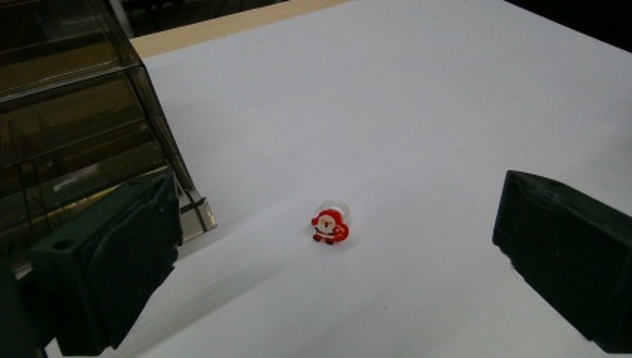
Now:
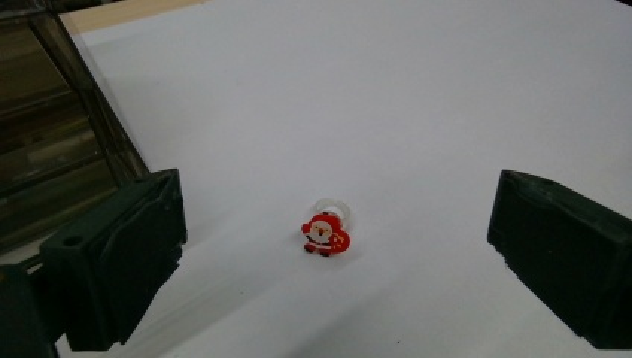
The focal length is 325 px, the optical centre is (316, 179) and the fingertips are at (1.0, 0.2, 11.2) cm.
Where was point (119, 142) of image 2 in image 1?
[171, 154]
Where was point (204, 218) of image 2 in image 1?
[233, 215]
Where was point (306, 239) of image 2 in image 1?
[314, 230]
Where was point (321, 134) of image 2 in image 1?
[327, 148]
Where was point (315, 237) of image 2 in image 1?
[321, 229]
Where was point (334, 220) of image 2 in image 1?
[337, 215]
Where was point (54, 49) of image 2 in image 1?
[139, 89]
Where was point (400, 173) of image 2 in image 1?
[392, 179]
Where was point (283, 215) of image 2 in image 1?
[297, 211]
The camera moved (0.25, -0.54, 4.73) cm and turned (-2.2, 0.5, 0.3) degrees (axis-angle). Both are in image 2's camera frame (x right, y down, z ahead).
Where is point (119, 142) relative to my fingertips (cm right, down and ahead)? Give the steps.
In image 1: (171, 154)
Lens distortion: small
With the camera's turn undone = (171, 154) rotated by (2.2, -0.5, -0.3) degrees = (167, 142)
Parallax in x = 167 − 119 = 48 px
Pixels from centre = 167 − 316 = -149 px
Depth = (focal length × move right − pixels from centre × move ahead) / parallax = (325 × 0.25 − (-149) × 4.73) / 48 = (81.25 − (-704.77)) / 48 = 786.02 / 48 = 16.4 cm
Right of the camera = (x − centre x) × depth / focal length = (119 − 316) × 16.4 / 325 = -9.9 cm
Down from the camera = (y − centre y) × depth / focal length = (142 − 179) × 16.4 / 325 = -1.9 cm
From the fingertips = (right, down, depth) − fingertips = (-9.9, -1.9, 16.4) − (1.0, 0.2, 11.2) = (-10.9, -2.1, 5.2) cm
Between the fingers? no
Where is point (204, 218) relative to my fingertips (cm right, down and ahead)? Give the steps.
In image 1: (233, 215)
Lens distortion: small
With the camera's turn undone = (233, 215) rotated by (2.2, -0.5, -0.3) degrees = (230, 203)
Parallax in x = 230 − 204 = 26 px
Pixels from centre = 230 − 316 = -86 px
Depth = (focal length × move right − pixels from centre × move ahead) / parallax = (325 × 0.25 − (-86) × 4.73) / 26 = (81.25 − (-406.78)) / 26 = 488.03 / 26 = 18.8 cm
Right of the camera = (x − centre x) × depth / focal length = (204 − 316) × 18.8 / 325 = -6.5 cm
Down from the camera = (y − centre y) × depth / focal length = (218 − 179) × 18.8 / 325 = 2.3 cm
From the fingertips = (right, down, depth) − fingertips = (-6.5, 2.3, 18.8) − (1.0, 0.2, 11.2) = (-7.5, 2.1, 7.6) cm
Between the fingers? no
